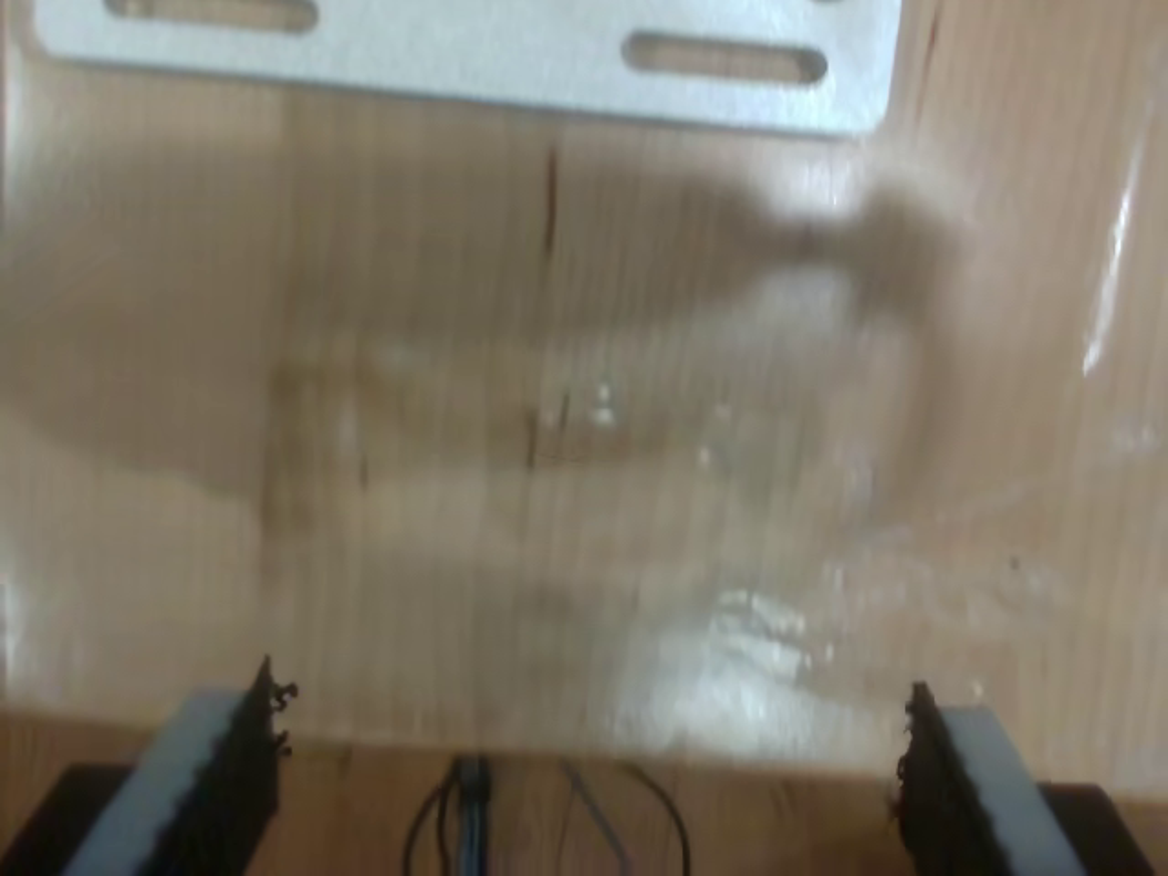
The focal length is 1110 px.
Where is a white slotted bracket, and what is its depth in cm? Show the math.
Pixel: (458, 44)
Edge pixels: (157, 69), (891, 69)
Apparent span = 891 - 157 = 734 px
Physical span ≈ 10.3 cm
Distance from the camera = focal length · physical span / apparent span = 1110 · 10.3 / 734 = 15.6 cm
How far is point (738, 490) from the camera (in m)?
0.181
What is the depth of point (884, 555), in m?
0.185
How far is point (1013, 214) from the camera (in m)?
0.172
